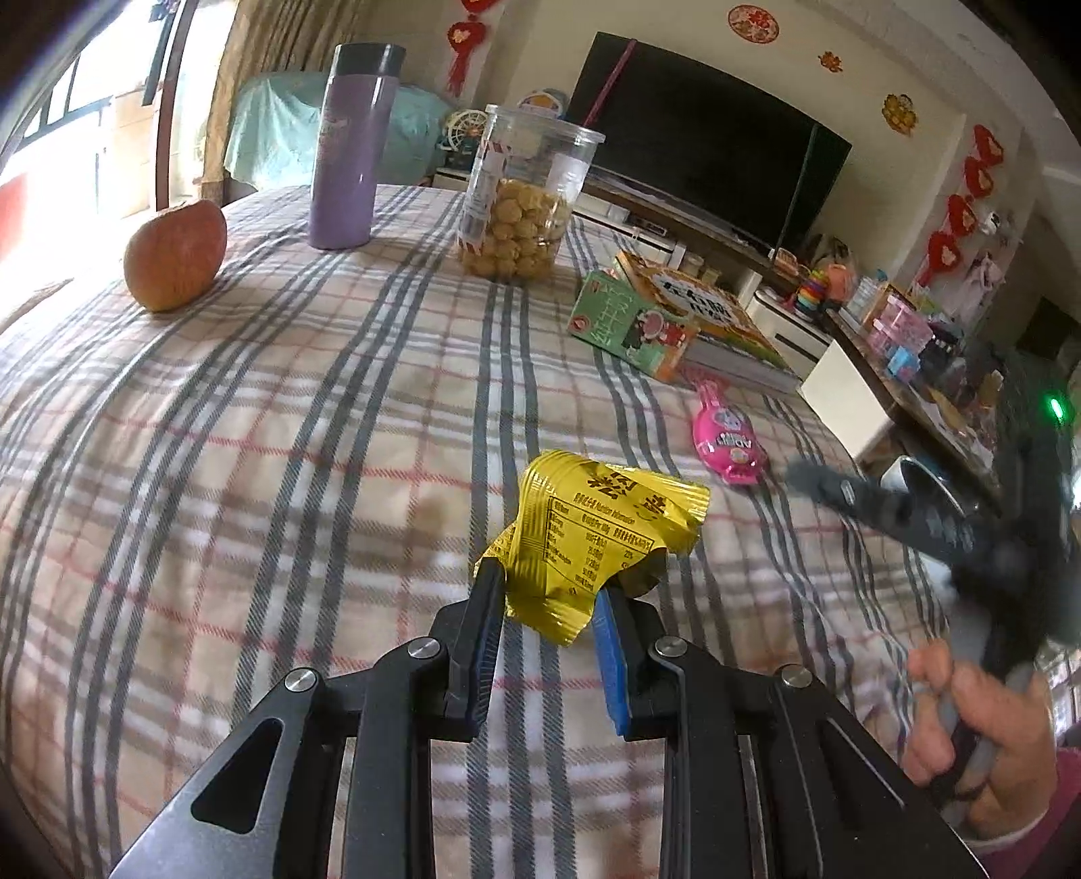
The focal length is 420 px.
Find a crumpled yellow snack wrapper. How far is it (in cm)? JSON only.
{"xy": [594, 534], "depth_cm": 10.7}
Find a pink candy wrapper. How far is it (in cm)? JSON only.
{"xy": [727, 436], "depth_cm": 22.7}
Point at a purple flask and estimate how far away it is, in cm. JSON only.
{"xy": [348, 146], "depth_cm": 23.8}
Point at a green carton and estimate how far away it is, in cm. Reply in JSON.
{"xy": [632, 325], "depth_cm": 27.4}
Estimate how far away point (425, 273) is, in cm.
30.2
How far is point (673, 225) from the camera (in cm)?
147.8
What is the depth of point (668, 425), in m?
0.24
